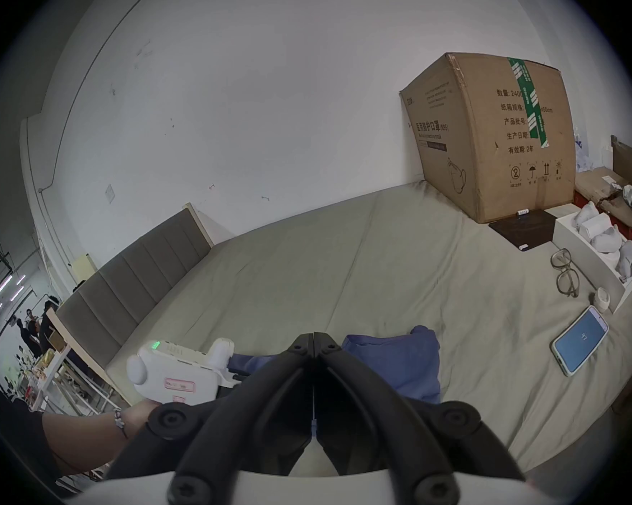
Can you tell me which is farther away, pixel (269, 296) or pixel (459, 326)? Pixel (269, 296).
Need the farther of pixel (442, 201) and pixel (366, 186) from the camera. Pixel (366, 186).
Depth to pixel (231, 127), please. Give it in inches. 39.4 inches.
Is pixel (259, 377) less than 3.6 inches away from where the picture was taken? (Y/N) Y.
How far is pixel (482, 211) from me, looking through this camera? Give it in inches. 18.4 inches.
